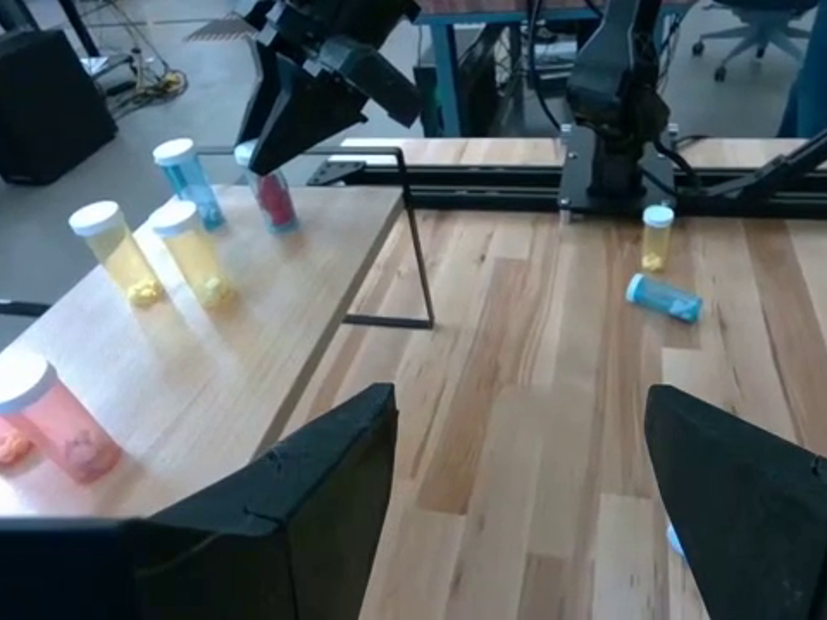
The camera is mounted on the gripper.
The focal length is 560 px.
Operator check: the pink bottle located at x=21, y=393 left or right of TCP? Left.
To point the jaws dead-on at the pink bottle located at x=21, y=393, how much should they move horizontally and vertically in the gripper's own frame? Move the gripper 19.6 cm left and 5.1 cm down.
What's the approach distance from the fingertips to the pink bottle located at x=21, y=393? Estimated 10.1 cm.
